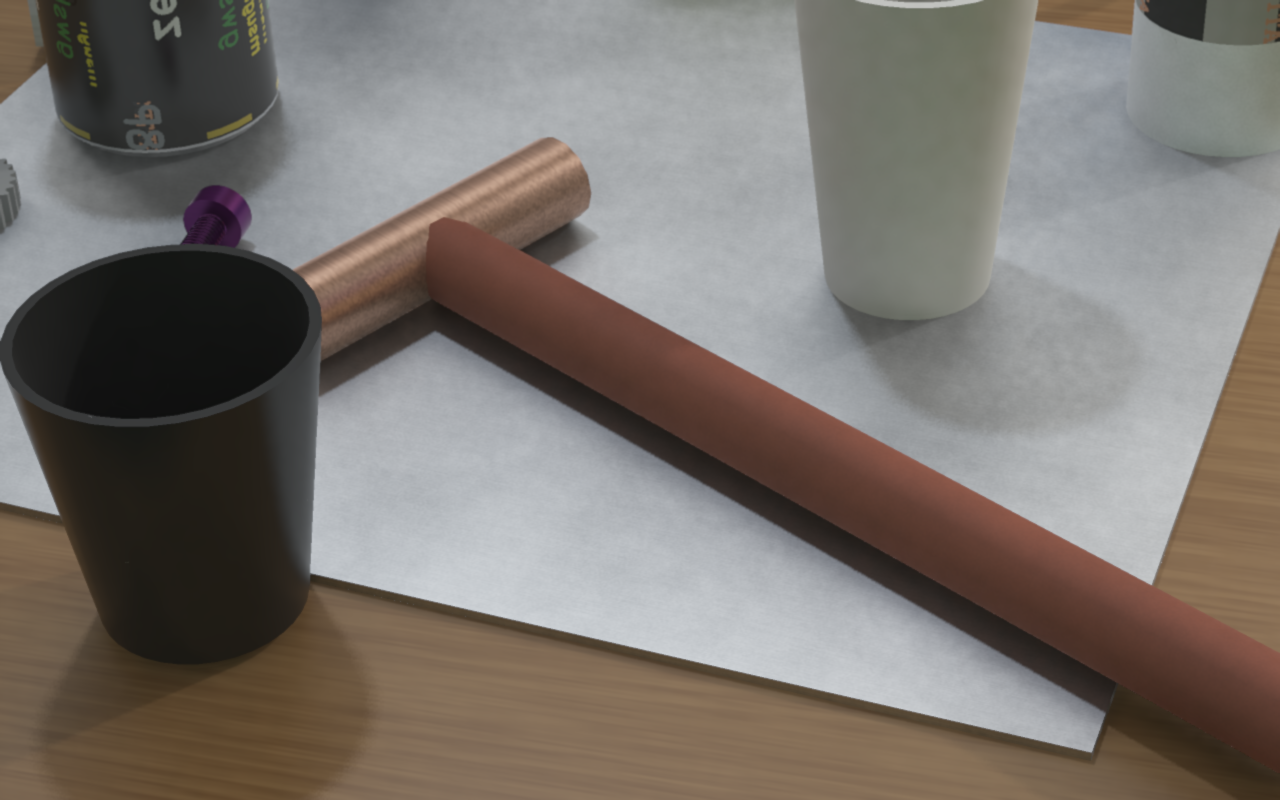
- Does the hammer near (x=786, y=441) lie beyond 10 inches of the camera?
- yes
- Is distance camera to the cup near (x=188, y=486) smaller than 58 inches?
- yes
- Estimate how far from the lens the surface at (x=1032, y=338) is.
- 31.0 inches
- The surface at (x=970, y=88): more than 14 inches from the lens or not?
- yes
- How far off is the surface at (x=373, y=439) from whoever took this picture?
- 29.9 inches
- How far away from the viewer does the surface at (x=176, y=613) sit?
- 26.5 inches
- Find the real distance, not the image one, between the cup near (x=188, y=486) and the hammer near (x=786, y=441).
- 6.4 inches
